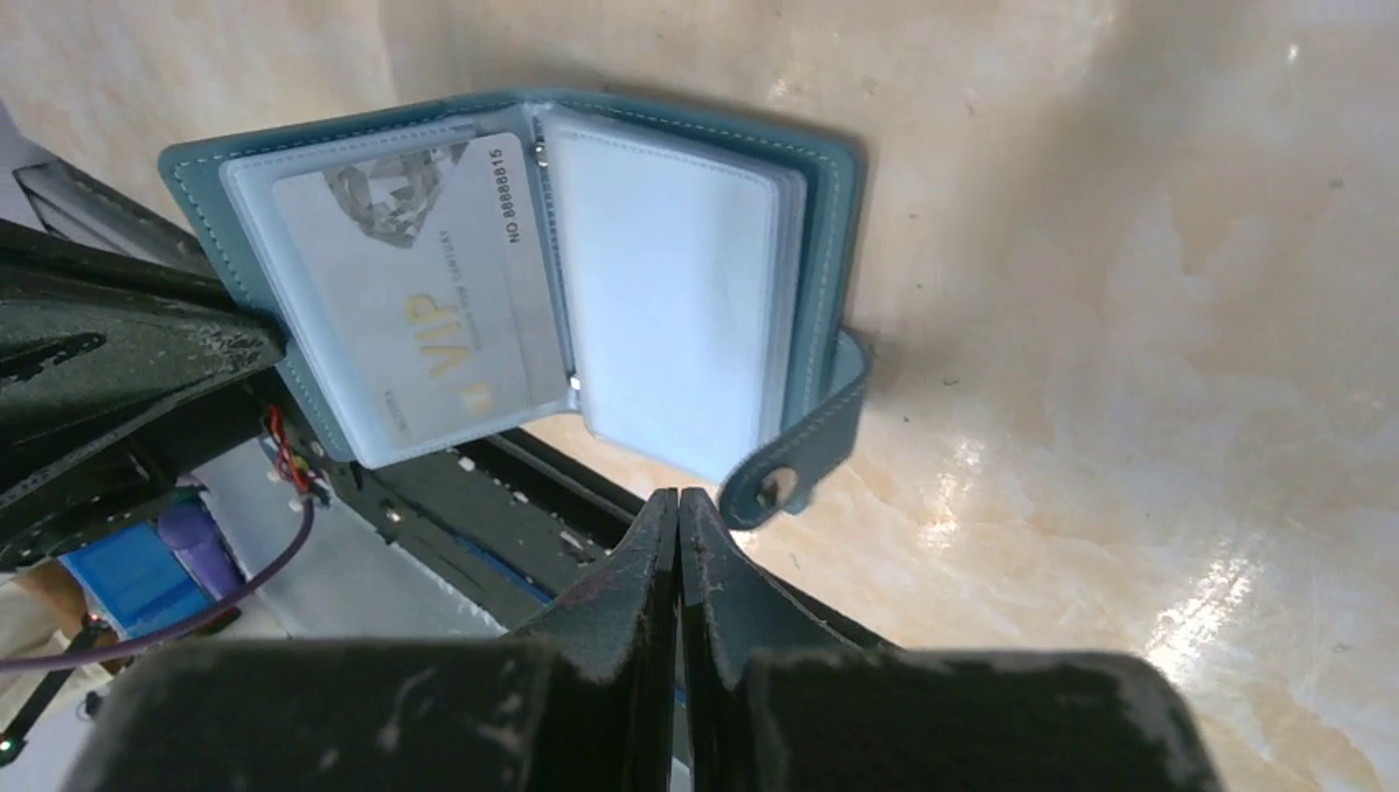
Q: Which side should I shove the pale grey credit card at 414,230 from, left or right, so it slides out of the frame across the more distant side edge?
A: left
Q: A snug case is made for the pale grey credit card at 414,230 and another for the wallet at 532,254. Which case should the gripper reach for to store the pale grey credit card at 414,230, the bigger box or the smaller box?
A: the smaller box
